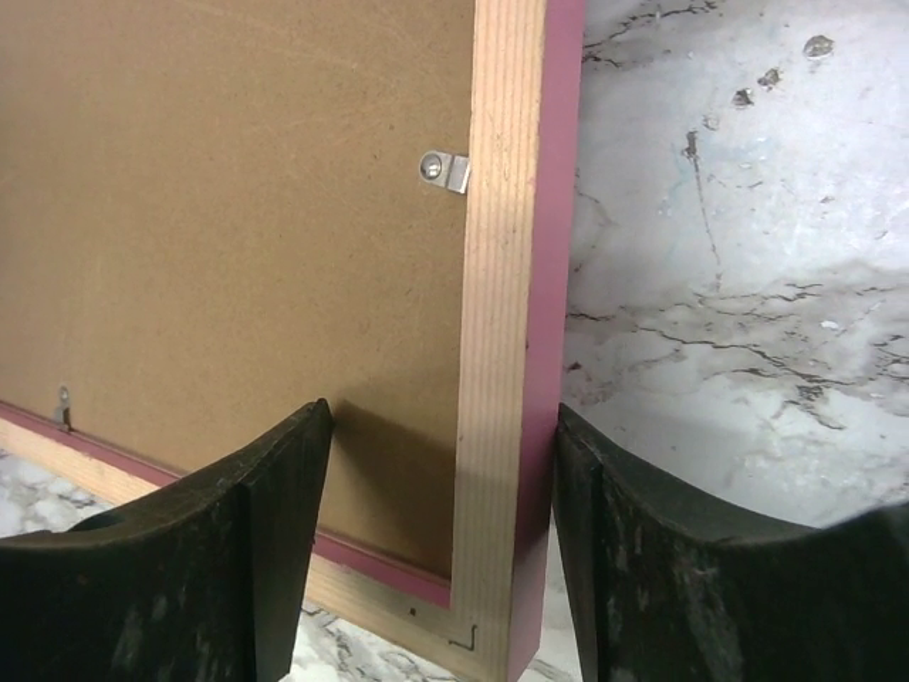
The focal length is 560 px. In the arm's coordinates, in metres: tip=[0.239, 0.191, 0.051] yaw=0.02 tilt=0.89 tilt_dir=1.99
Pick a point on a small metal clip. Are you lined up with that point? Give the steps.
Small metal clip: pixel (443, 169)
Going straight down, the gripper lands at: (437, 417)
Gap right in the picture ≈ 0.004 m
Gap up in the picture ≈ 0.064 m
Picture right, in the arm's axes = (cos(yaw), sin(yaw)) = (cos(0.02), sin(0.02)) = (1.000, 0.020)
Picture up, in the arm's axes = (-sin(yaw), cos(yaw)) = (-0.020, 1.000)
Move = gap right * picture right + gap up * picture up = 0.004 * (1.000, 0.020) + 0.064 * (-0.020, 1.000) = (0.003, 0.064) m
Target = tip + move = (0.239, 0.191) + (0.003, 0.064) = (0.242, 0.255) m
Distance to move = sqrt(0.003^2 + 0.064^2) = 0.064 m
Lined up (within 0.02 m)? 0.064 >= 0.02, so no
